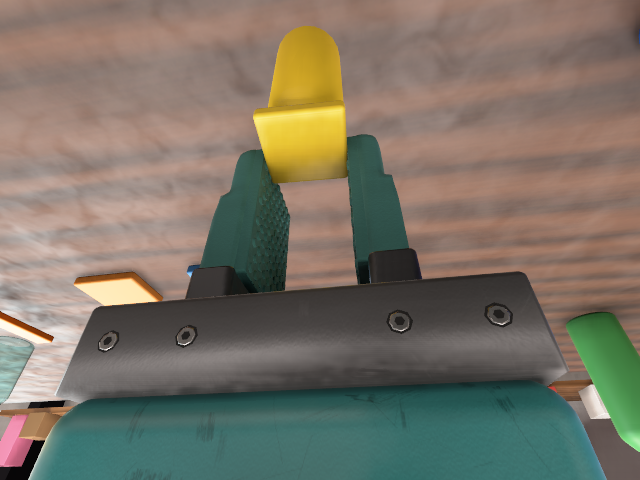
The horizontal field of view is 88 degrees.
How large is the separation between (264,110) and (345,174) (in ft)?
0.114

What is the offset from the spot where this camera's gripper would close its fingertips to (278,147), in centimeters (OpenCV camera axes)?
(-1.1, -0.7, -2.3)

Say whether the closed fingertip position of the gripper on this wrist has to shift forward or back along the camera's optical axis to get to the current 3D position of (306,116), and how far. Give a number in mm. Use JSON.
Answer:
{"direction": "back", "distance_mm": 31}

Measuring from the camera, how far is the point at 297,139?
4.10 inches

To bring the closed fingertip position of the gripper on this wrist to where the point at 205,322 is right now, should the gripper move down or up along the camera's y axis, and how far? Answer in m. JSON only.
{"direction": "down", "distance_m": 0.040}

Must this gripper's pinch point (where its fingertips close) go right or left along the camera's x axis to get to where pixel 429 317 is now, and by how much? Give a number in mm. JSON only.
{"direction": "right", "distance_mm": 23}

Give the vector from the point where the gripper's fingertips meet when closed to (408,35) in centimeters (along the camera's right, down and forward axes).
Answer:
(5.6, -10.2, 7.1)

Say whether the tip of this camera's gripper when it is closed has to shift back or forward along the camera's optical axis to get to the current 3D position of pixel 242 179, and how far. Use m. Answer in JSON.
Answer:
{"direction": "back", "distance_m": 0.023}

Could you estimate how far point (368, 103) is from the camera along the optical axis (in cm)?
23.5

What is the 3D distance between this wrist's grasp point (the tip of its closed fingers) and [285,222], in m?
0.020

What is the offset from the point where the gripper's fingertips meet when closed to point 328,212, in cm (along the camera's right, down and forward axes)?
(1.0, -0.4, 19.5)

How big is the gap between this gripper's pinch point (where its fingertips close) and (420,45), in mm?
140

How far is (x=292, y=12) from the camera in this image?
0.190 meters

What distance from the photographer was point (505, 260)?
395 mm

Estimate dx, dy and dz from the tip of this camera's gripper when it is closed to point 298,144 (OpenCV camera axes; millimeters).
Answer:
(-5, -8, -24)

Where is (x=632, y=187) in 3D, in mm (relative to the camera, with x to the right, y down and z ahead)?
(288, -48, 302)

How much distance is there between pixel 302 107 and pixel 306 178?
0.026 meters

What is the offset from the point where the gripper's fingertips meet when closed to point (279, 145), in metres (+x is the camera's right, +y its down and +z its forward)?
(-0.011, -0.008, -0.023)

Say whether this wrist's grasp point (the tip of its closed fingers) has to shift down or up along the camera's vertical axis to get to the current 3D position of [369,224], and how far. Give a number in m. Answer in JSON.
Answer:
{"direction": "down", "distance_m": 0.019}

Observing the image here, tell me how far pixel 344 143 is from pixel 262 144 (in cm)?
2.6
